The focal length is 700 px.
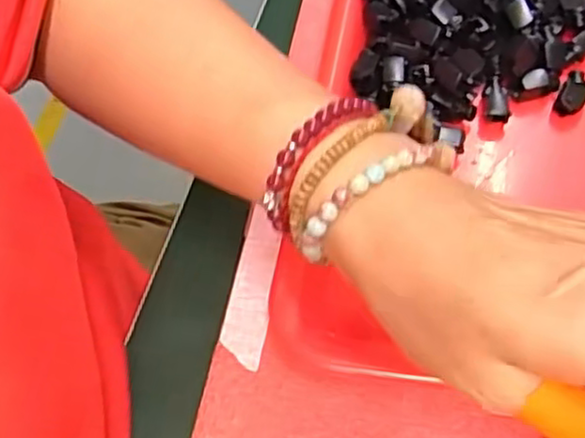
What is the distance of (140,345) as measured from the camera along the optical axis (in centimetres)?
31.9

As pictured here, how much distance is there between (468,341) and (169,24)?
0.539ft

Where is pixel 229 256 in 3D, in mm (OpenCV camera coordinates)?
(-29, 17, 329)

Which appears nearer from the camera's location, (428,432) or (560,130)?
(428,432)

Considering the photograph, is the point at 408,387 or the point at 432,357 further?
the point at 408,387

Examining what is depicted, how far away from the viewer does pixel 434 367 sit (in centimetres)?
20.5

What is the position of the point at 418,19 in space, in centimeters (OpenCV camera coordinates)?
(6.2, -9.9, 34.3)

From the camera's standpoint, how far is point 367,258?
0.691ft

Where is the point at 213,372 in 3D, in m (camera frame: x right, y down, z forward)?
(-0.033, 0.065, 0.300)

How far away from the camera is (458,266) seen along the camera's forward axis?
19.5cm

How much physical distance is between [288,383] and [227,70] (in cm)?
13.1

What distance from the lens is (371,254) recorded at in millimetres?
210

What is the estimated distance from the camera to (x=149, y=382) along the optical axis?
312 millimetres

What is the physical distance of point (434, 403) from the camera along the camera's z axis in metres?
0.286

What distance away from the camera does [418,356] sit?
0.677 feet

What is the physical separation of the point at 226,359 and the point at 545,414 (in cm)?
14.4

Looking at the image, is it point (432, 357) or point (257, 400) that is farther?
point (257, 400)

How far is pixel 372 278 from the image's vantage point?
8.27 inches

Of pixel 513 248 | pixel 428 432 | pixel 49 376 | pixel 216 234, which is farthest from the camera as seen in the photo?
pixel 216 234

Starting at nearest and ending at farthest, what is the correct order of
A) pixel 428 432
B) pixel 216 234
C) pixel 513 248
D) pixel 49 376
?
pixel 513 248 < pixel 49 376 < pixel 428 432 < pixel 216 234

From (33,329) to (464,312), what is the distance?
12.9cm

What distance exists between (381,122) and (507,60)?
131 mm

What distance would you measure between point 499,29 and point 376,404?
0.634 ft
